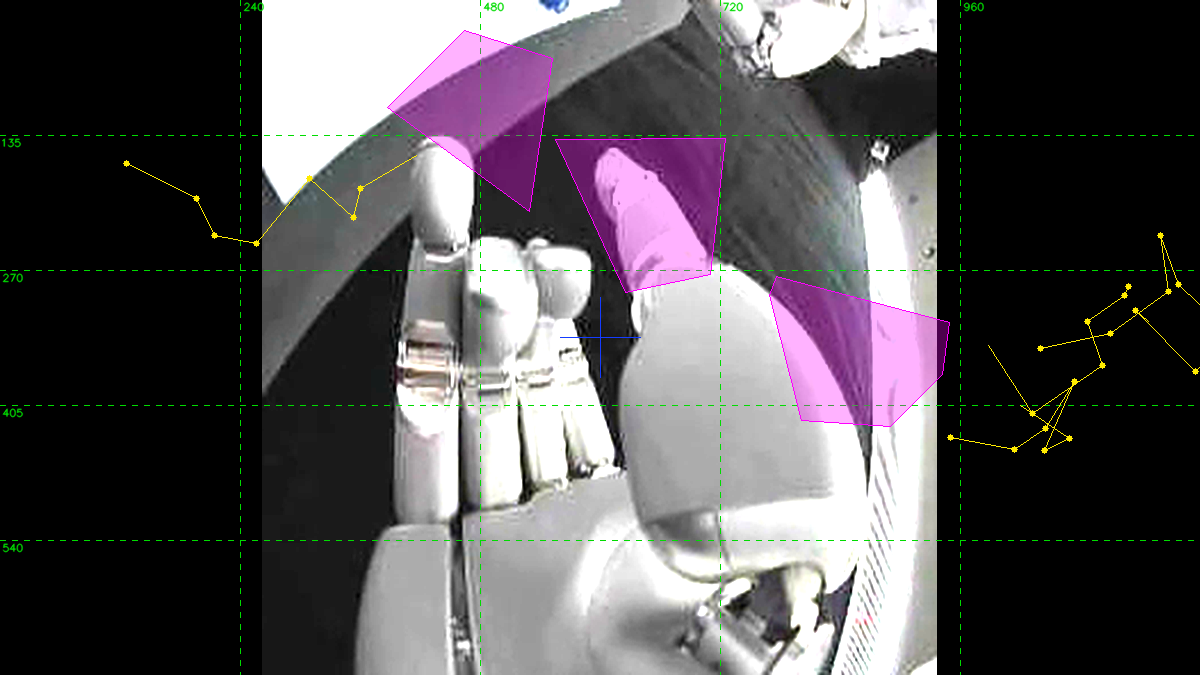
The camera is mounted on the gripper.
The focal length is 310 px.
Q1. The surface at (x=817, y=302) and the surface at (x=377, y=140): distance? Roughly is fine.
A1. The surface at (x=817, y=302) and the surface at (x=377, y=140) are 5 feet apart.

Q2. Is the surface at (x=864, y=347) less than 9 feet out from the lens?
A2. yes

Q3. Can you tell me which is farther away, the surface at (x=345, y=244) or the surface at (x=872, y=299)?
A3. In this photo, of the surface at (x=345, y=244) and the surface at (x=872, y=299), the more distant one is the surface at (x=872, y=299).

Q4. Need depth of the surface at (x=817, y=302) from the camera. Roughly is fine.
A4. The distance between the lens and the surface at (x=817, y=302) is 4 feet.

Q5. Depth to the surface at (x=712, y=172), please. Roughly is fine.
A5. The distance between the camera and the surface at (x=712, y=172) comes out to 3 feet.

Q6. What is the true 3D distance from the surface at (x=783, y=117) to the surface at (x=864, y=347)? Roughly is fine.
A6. The actual distance between the surface at (x=783, y=117) and the surface at (x=864, y=347) is close to 4 feet.

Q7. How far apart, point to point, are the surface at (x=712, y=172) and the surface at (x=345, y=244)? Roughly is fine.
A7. A string stretched from the surface at (x=712, y=172) to the surface at (x=345, y=244) would measure 4 feet.

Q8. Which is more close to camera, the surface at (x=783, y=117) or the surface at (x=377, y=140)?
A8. Of the surface at (x=783, y=117) and the surface at (x=377, y=140), the shallower in depth is the surface at (x=377, y=140).

